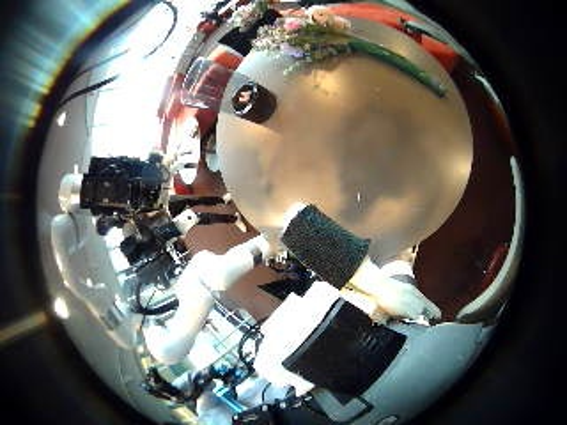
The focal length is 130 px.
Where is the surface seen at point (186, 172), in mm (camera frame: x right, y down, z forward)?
(-1251, -498, 1565)

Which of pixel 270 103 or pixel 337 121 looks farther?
pixel 270 103

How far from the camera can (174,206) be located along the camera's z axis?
1.253 m

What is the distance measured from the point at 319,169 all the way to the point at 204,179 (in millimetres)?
2400

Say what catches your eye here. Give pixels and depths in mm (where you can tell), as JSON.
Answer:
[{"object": "bouquet", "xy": [337, 43]}, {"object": "pale round table", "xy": [355, 151], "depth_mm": 267}, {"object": "small dark vase", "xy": [254, 101], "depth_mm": 294}]

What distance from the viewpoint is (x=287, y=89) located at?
317 millimetres

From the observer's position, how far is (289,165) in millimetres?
372

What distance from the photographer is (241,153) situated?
18.59 inches

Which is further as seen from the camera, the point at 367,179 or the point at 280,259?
the point at 280,259

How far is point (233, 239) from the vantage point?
2.043 meters

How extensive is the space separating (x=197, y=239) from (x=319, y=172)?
359.1 cm

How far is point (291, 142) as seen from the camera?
353 millimetres

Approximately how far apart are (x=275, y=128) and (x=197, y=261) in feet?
1.526

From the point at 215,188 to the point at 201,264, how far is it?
76.04 inches

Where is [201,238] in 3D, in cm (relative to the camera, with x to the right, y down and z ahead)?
(-184.9, 68.6, 287.4)

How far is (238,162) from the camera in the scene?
1.616ft

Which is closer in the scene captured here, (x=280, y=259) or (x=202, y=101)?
(x=202, y=101)

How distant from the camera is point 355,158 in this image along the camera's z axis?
271 millimetres
